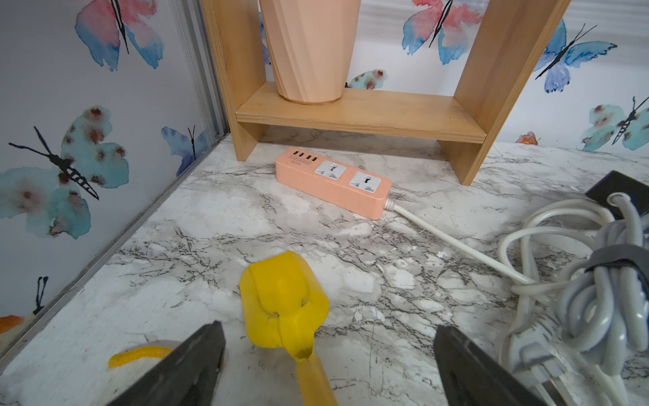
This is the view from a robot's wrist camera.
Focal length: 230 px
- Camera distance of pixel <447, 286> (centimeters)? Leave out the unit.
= 22.7
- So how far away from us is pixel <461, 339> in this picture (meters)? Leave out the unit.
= 0.080
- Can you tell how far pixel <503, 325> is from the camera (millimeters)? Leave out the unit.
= 202
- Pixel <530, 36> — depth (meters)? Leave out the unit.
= 0.245
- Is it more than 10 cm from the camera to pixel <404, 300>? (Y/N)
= Y.
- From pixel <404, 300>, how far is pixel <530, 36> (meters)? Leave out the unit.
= 0.296
